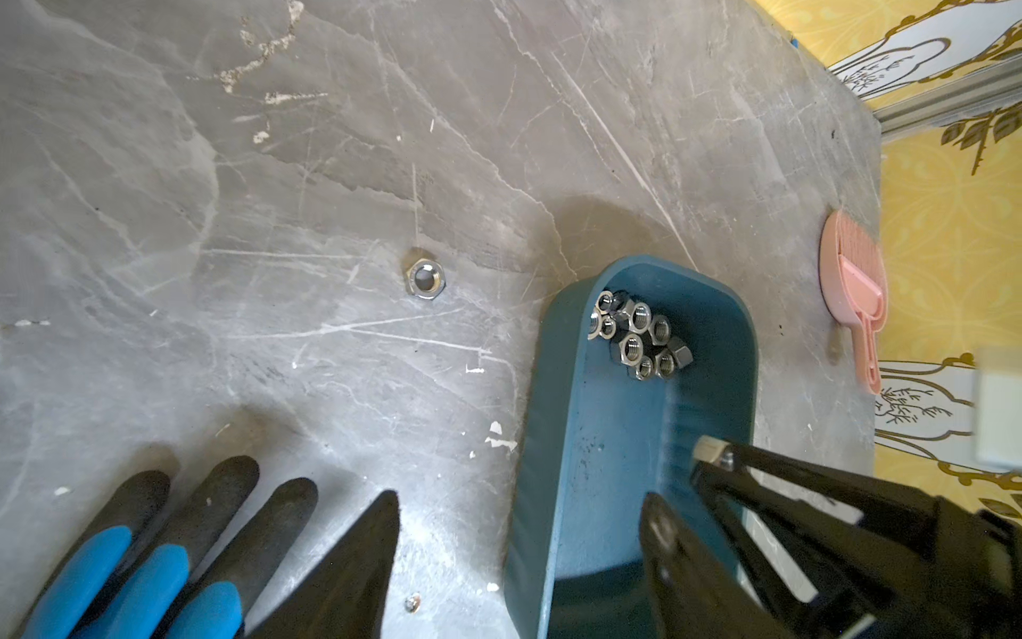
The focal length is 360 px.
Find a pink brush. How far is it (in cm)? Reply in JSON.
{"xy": [853, 280], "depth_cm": 44.0}
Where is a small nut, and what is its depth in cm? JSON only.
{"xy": [640, 371], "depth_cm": 29.1}
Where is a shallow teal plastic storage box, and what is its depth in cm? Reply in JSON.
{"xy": [612, 429], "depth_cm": 27.8}
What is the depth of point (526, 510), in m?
0.215
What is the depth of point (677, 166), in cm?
32.5
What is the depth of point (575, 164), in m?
0.272
